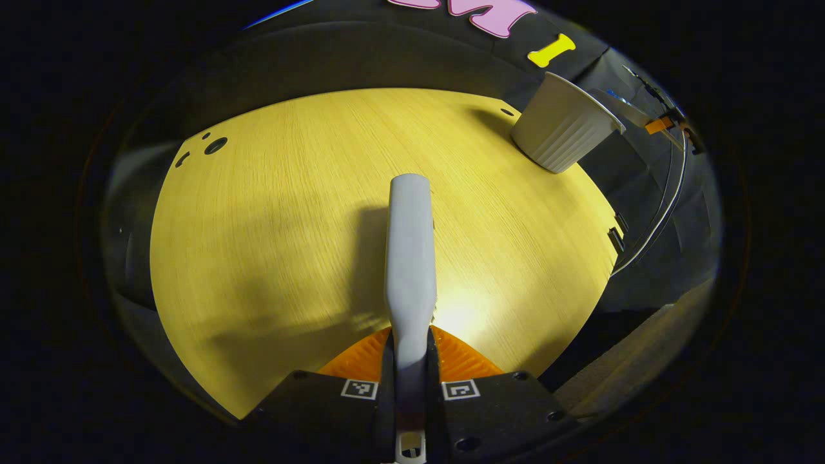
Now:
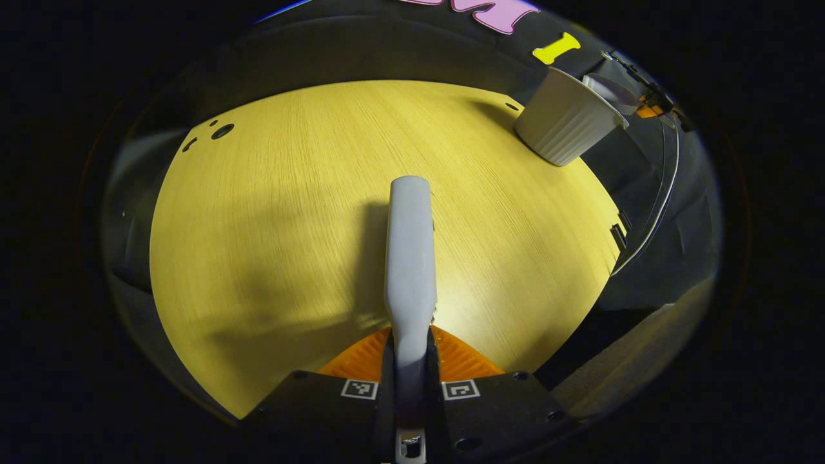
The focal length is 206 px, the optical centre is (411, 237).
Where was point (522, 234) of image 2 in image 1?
[519, 242]
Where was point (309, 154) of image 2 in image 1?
[307, 165]
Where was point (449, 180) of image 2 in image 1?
[446, 190]
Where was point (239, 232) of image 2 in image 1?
[238, 244]
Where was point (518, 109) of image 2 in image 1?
[514, 115]
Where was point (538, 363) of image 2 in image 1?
[542, 367]
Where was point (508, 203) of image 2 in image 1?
[505, 211]
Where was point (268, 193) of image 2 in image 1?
[266, 205]
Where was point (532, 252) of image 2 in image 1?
[530, 259]
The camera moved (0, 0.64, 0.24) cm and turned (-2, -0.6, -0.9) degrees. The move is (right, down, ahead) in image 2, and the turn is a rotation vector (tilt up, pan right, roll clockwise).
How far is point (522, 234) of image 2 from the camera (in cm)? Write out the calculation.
In image 1: (519, 242)
Lens distortion: too large to triangulate
Depth by eye ≈ 27.5 cm
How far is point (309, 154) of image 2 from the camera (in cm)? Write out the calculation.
In image 1: (307, 165)
Lens distortion: too large to triangulate
Depth by eye ≈ 24.7 cm
